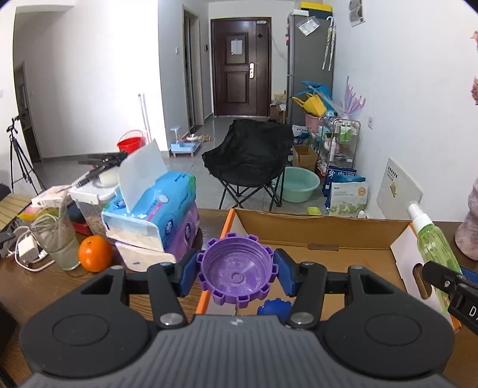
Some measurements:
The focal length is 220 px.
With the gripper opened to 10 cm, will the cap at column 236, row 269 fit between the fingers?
Yes
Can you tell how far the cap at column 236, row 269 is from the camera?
14.7 cm
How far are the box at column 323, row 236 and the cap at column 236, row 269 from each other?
26.6 cm
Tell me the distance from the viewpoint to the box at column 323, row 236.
36.7 cm
